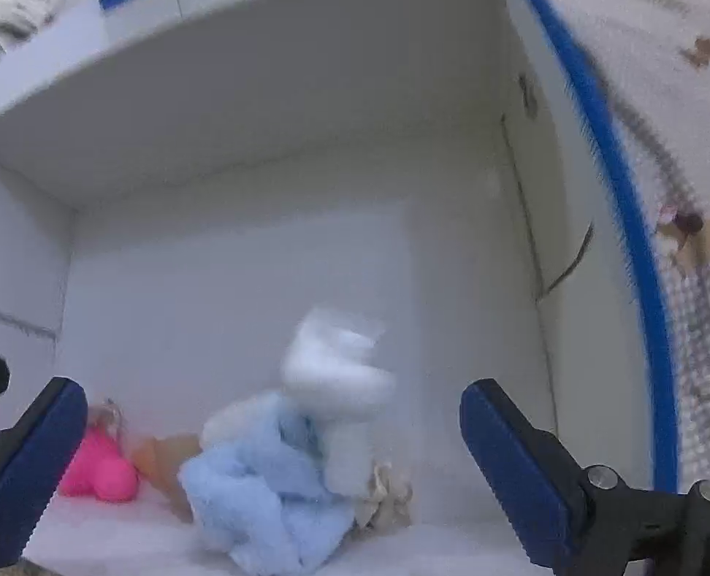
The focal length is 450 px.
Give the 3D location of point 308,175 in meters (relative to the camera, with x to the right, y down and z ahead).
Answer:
(-0.028, -0.069, 0.269)

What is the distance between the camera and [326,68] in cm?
20.4

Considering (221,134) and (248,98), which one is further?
(221,134)

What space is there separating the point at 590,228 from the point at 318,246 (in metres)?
0.154

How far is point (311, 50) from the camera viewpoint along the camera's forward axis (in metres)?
0.192

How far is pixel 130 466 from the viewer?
0.222 metres

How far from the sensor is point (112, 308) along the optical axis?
277 millimetres

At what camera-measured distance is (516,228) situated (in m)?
0.228

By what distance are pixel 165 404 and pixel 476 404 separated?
0.666 feet

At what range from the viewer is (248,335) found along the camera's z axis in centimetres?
24.7

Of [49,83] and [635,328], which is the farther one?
[49,83]

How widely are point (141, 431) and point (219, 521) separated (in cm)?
13.5

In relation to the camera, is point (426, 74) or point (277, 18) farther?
point (426, 74)

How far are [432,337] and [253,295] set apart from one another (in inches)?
4.10

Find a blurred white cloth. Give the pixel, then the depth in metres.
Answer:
[336, 371], 0.148 metres

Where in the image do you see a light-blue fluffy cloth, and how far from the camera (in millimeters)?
(274, 502), 133 millimeters

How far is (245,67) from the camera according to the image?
199 millimetres

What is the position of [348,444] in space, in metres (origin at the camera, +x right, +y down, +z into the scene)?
(-0.001, 0.055, 0.153)

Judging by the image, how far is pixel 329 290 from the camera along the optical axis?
0.801ft
